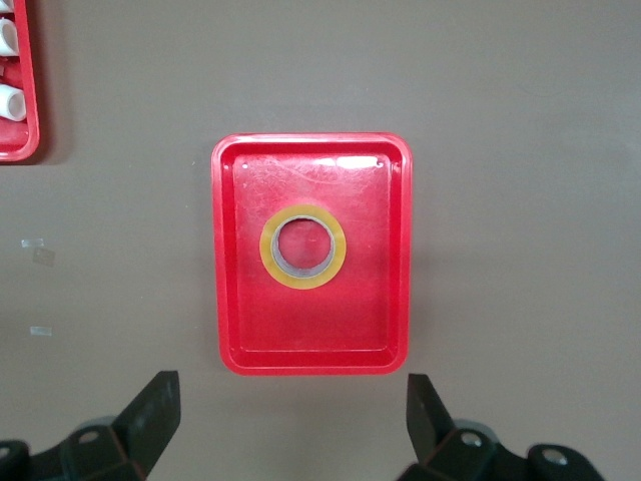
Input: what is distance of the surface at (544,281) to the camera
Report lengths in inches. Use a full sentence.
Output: Measured from the camera, the surface at (544,281) is 21.9 in away.
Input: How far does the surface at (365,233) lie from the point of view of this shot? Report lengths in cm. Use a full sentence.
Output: The distance from the camera to the surface at (365,233) is 54.9 cm.
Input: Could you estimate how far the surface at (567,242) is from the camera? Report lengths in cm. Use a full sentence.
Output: In camera coordinates, the surface at (567,242) has a depth of 54.9 cm.
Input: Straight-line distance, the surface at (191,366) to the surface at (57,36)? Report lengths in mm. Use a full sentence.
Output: Taking depth into account, the surface at (191,366) and the surface at (57,36) are 493 mm apart.
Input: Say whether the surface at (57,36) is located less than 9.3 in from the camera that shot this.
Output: No
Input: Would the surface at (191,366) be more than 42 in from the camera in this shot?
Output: No
